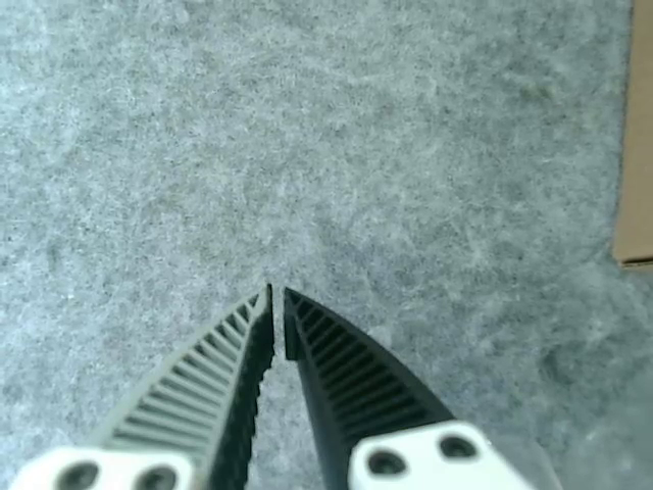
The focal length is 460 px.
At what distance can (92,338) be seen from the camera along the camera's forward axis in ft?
0.586

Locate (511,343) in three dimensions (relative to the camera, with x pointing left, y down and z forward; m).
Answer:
(-0.066, 0.034, 0.165)

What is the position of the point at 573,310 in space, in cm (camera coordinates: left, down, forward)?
(-8.8, 2.2, 16.4)

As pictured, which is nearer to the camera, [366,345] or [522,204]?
[366,345]

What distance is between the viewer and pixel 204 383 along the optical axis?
0.096 m

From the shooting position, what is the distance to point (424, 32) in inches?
7.03

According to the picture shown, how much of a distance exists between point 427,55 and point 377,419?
0.471ft

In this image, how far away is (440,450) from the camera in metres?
0.074

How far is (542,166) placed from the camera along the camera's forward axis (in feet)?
0.559

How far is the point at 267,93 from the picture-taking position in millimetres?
182

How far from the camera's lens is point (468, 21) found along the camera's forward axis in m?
0.179

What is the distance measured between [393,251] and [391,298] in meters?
0.018

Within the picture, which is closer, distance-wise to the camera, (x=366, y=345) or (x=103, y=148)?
(x=366, y=345)

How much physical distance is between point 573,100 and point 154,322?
180mm

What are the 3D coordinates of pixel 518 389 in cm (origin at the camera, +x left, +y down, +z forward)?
(-6.8, 5.0, 16.3)

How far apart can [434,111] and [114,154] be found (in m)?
0.127

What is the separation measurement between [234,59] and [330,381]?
140mm

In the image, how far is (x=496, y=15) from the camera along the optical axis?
0.179 m

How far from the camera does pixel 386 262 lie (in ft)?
0.563

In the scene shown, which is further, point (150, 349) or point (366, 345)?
point (150, 349)

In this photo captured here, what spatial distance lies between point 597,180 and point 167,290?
0.545ft
